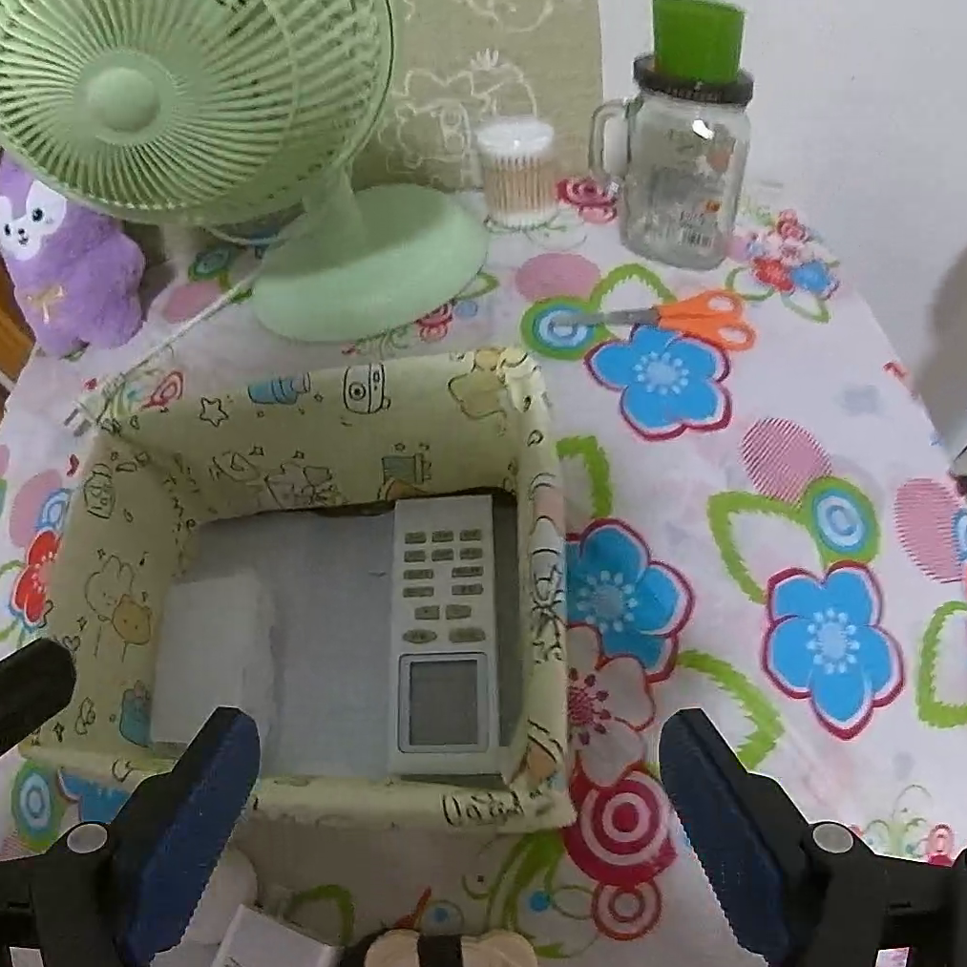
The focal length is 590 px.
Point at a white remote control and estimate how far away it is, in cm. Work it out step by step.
Position in the image: (443, 692)
Edges: (391, 637), (497, 635)
Apparent span = sqrt((497 - 391)^2 + (637 - 635)^2) = 106 px
Actual span: about 4.3 cm
Distance from the camera = focal length * actual span / apparent span = 590 * 4.3 / 106 = 23.9 cm
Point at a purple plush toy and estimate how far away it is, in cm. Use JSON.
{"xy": [72, 262], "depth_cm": 33.5}
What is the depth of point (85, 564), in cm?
20.9
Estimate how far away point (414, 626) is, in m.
0.238
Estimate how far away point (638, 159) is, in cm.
28.4
